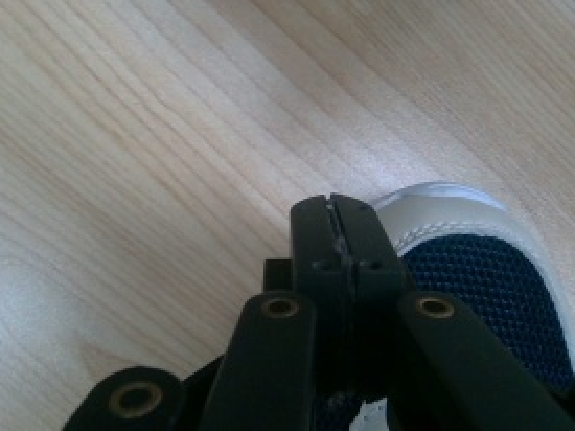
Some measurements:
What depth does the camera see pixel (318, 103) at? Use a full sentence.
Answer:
The camera is separated from pixel (318, 103) by 6.0 inches.
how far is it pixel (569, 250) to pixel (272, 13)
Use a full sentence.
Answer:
A string stretched from pixel (569, 250) to pixel (272, 13) would measure 5.1 inches.
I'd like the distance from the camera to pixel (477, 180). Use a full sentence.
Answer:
The image puts pixel (477, 180) at a depth of 6.0 inches.
